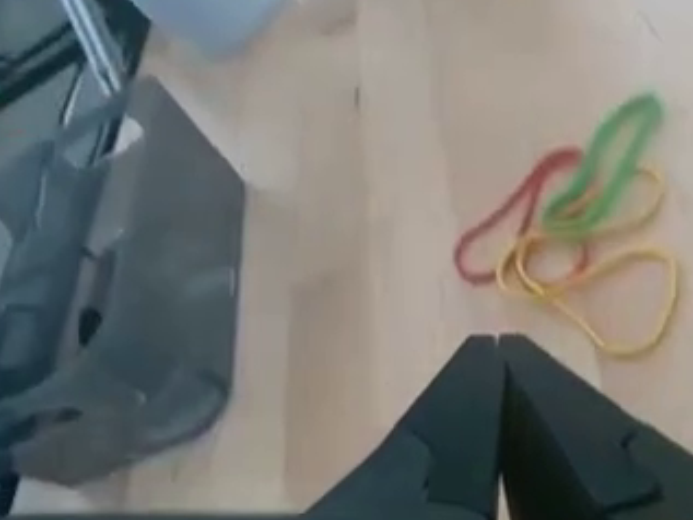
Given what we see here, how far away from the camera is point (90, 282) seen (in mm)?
475

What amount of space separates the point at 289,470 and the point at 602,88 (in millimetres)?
219

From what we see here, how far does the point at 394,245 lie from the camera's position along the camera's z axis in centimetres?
33.8

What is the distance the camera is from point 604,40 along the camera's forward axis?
0.333 meters

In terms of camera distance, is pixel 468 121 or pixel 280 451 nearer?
pixel 280 451

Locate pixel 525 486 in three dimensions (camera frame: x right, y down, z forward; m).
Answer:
(0.022, 0.028, 0.085)

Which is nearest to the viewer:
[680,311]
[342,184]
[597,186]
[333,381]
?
[680,311]

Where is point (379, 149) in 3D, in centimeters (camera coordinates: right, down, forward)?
(1.9, -6.0, 38.7)

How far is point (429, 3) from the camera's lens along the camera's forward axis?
44.0cm

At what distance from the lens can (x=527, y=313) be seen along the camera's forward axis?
273 millimetres

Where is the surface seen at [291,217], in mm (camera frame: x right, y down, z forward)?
(-29, -24, 399)

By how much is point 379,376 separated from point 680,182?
0.145 m

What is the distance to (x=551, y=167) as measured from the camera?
12.11 inches

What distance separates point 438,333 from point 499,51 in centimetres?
17.0

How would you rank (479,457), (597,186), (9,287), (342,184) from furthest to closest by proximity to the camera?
(9,287) → (342,184) → (597,186) → (479,457)

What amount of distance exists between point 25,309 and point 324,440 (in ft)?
0.732

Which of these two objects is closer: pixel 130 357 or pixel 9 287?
pixel 130 357

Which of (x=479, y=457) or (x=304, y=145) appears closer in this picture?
(x=479, y=457)

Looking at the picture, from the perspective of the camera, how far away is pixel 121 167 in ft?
1.520

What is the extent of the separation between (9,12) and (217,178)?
12.840 ft

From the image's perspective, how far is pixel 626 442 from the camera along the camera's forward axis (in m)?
0.068

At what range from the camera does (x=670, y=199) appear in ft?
0.863

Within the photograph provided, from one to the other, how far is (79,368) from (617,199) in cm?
22.4
